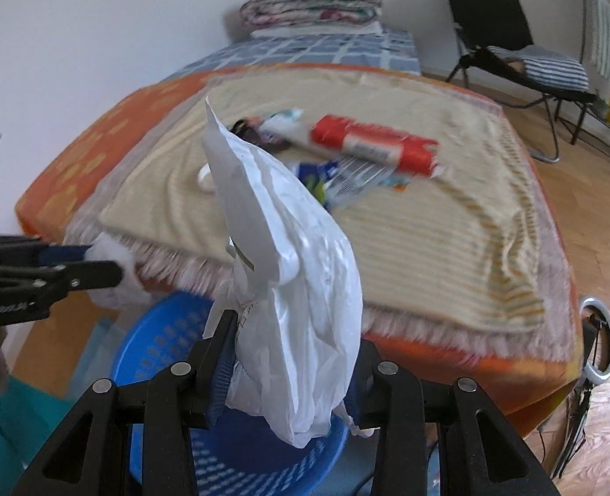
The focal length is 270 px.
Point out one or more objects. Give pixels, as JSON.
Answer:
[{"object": "white plastic bag", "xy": [290, 270]}]

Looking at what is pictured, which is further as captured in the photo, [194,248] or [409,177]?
[409,177]

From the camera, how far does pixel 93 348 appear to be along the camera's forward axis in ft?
1.57

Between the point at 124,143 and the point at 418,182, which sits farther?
the point at 124,143

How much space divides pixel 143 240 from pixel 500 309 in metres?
0.35

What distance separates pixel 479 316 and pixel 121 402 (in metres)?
0.23

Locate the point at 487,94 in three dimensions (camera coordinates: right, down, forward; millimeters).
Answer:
(1150, -930, 1204)

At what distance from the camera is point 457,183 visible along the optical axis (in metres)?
0.27

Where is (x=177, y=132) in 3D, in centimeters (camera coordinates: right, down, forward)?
(-20.5, -18.8, 38.0)

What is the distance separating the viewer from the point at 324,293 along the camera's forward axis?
7.3 cm

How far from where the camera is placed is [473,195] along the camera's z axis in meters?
0.25

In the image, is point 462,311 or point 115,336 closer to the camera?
point 462,311

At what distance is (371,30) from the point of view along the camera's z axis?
0.99 metres

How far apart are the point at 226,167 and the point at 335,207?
0.18 m

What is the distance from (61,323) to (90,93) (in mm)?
756

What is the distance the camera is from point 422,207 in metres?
0.25

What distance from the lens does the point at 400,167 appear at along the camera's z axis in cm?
26.1

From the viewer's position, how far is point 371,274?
212 millimetres
